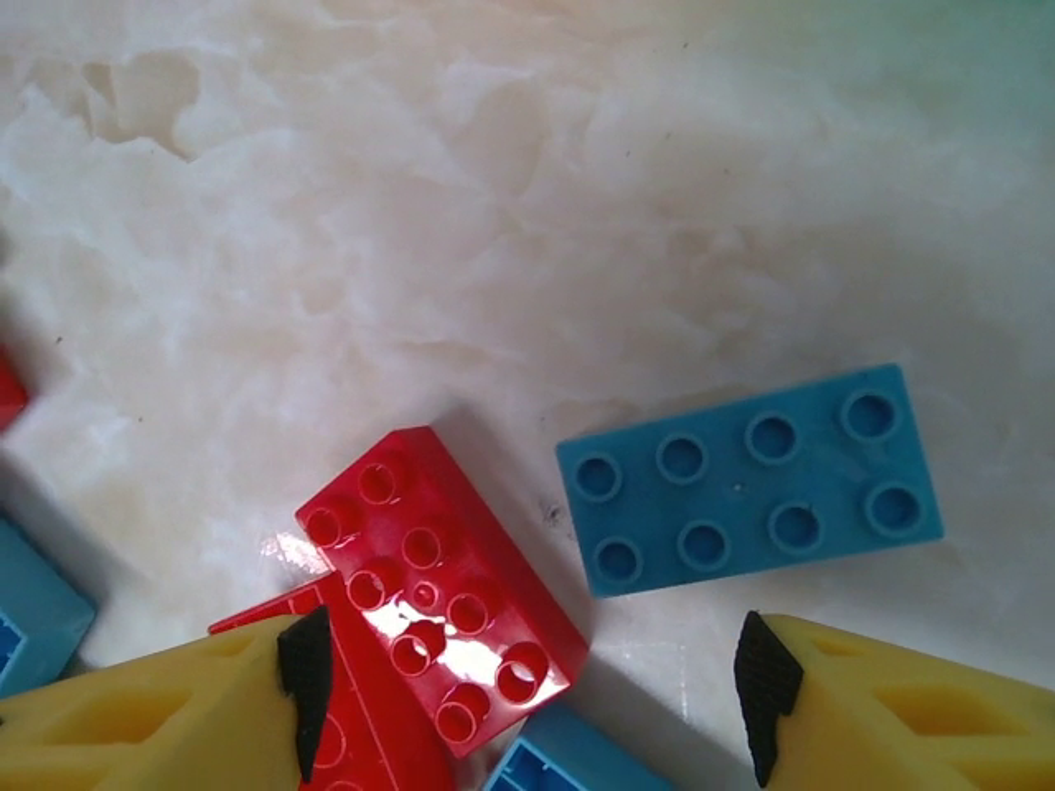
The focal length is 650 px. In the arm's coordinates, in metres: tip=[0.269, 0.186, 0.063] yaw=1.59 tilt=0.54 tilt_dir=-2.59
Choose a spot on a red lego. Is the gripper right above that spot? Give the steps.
Red lego: at (470, 627)
Going straight down, the gripper lands at: (579, 589)
Error right in the picture ≈ -0.023 m
Error up in the picture ≈ -0.010 m
Picture right, in the arm's axes = (cos(yaw), sin(yaw)) = (cos(1.59), sin(1.59)) = (-0.019, 1.000)
Picture up, in the arm's axes = (-sin(yaw), cos(yaw)) = (-1.000, -0.019)
Move = error right * picture right + error up * picture up = -0.023 * (-0.019, 1.000) + (-0.010) * (-1.000, -0.019) = (0.010, -0.023) m
New position = tip + move = (0.269, 0.186) + (0.010, -0.023) = (0.279, 0.163) m
Length of the move = sqrt(0.010^2 + (-0.023)^2) = 0.025 m
Lined up (within 0.02 m)? 0.025 >= 0.02, so no
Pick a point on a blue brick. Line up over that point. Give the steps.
Blue brick: at (803, 473)
Going straight down, the gripper lands at: (579, 589)
Error right in the picture ≈ 0.040 m
Error up in the picture ≈ 0.023 m
Picture right, in the arm's axes = (cos(yaw), sin(yaw)) = (cos(1.59), sin(1.59)) = (-0.019, 1.000)
Picture up, in the arm's axes = (-sin(yaw), cos(yaw)) = (-1.000, -0.019)
Move = error right * picture right + error up * picture up = 0.040 * (-0.019, 1.000) + 0.023 * (-1.000, -0.019) = (-0.024, 0.040) m
New position = tip + move = (0.269, 0.186) + (-0.024, 0.040) = (0.245, 0.226) m
Length of the move = sqrt((-0.024)^2 + 0.040^2) = 0.047 m
Lined up before moving (within 0.02 m)? 0.047 >= 0.02, so no
